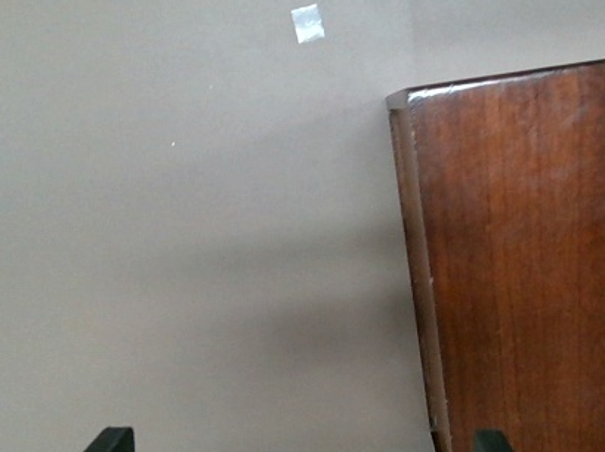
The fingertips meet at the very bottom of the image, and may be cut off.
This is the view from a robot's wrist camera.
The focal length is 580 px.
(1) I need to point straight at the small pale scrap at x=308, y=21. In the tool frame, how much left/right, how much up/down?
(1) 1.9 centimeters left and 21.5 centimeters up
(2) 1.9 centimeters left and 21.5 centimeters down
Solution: (1)
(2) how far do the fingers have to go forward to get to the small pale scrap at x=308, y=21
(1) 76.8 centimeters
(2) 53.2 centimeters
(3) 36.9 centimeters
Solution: (3)
